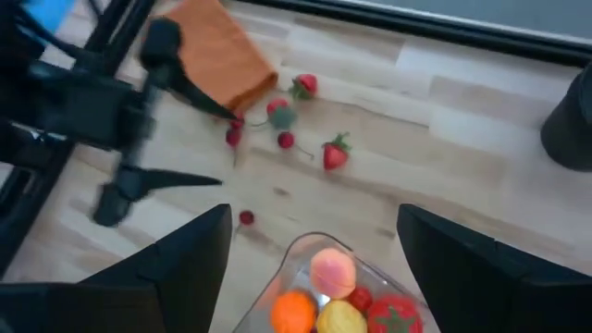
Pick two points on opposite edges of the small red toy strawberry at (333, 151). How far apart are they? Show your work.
Actual size ≈ 3.1 cm
Edge pixels: (324, 151), (348, 151)
Size in pixels = 348 − 324 = 24 px
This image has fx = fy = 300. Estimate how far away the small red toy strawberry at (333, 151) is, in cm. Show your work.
Distance = focal length × actual size / size in pixels = 300 × 3.1 / 24 = 38.8 cm
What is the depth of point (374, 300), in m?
0.350
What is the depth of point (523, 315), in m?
0.059
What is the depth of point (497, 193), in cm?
35.2
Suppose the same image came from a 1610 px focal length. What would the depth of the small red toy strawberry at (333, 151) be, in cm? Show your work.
Distance = focal length × actual size / size in pixels = 1610 × 3.1 / 24 = 208.0 cm
